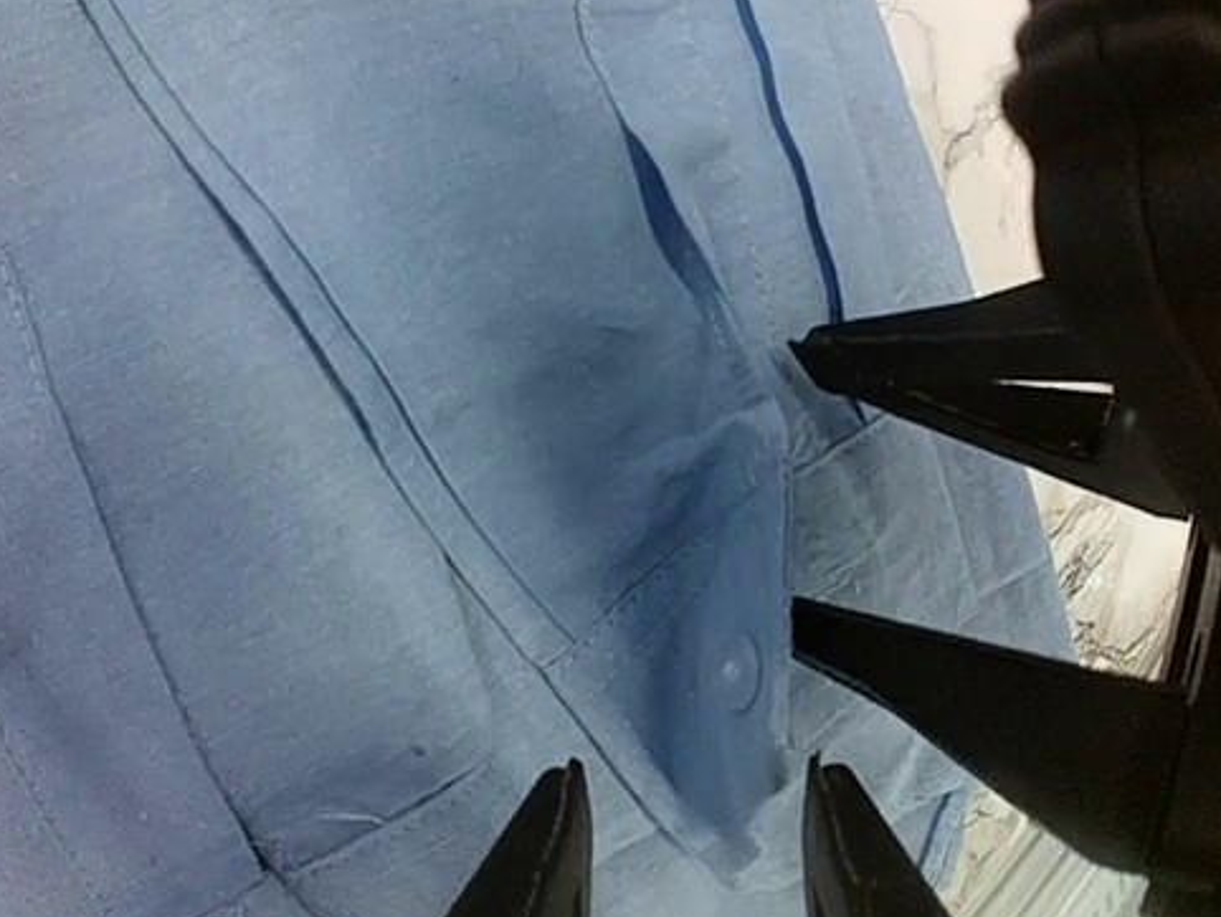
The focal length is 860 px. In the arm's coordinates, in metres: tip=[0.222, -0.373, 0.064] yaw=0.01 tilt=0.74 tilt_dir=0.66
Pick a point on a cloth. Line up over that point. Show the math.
Cloth: pixel (388, 130)
Going straight down, the gripper lands at: (526, 686)
Error right in the image ≈ -0.021 m
Error up in the image ≈ 0.087 m
Image right, in the arm's axes = (cos(yaw), sin(yaw)) = (cos(0.01), sin(0.01)) = (1.000, 0.010)
Image up, in the arm's axes = (-sin(yaw), cos(yaw)) = (-0.010, 1.000)
Move = error right × image right + error up × image up = -0.021 × (1.000, 0.010) + 0.087 × (-0.010, 1.000) = (-0.022, 0.087) m
New position = tip + move = (0.222, -0.373) + (-0.022, 0.087) = (0.200, -0.286) m
Distance to move = √((-0.022)² + 0.087²) = 0.090 m
Lined up already (within 0.02 m)? 0.090 ≥ 0.02, so no
